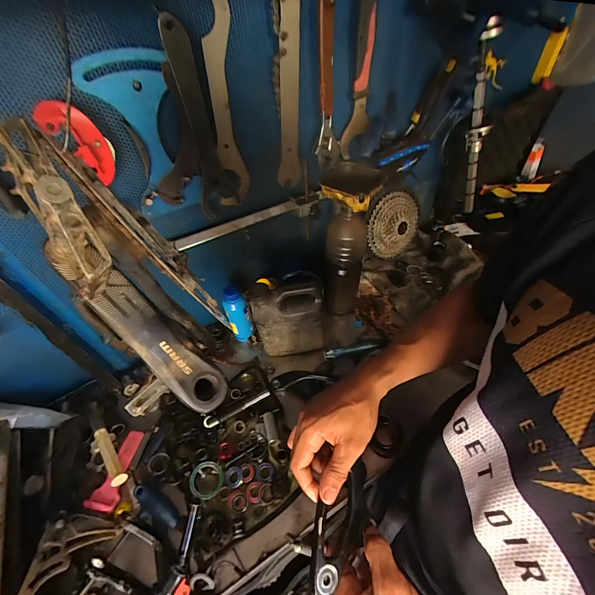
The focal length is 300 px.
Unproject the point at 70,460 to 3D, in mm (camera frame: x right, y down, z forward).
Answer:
(-391, 280, 509)

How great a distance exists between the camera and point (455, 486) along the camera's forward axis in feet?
0.967

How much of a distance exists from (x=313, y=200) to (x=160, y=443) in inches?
20.85

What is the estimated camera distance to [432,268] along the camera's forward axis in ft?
2.539

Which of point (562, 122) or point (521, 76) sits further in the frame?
point (562, 122)

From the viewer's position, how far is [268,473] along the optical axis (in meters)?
0.487

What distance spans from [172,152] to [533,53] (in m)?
0.827

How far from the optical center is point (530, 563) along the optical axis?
22.3 cm

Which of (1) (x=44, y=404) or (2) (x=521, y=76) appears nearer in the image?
(1) (x=44, y=404)

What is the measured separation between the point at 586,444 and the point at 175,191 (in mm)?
510

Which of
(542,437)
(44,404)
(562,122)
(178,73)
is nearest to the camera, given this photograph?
(542,437)

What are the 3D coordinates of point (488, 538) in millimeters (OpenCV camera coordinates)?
(163, 206, 252)

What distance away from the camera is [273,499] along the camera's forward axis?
46.3cm

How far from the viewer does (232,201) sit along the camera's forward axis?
20.11 inches

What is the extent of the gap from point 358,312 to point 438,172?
40.5 centimetres

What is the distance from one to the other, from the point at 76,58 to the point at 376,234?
0.606 m

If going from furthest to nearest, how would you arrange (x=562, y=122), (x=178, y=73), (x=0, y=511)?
(x=562, y=122), (x=0, y=511), (x=178, y=73)

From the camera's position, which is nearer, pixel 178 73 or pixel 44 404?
pixel 178 73

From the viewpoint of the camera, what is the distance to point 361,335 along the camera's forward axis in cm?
65.8

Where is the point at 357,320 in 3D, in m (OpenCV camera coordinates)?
(0.139, 0.053, 0.682)

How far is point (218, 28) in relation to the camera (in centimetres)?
36.8

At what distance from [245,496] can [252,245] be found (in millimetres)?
458

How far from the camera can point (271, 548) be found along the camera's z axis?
0.424m
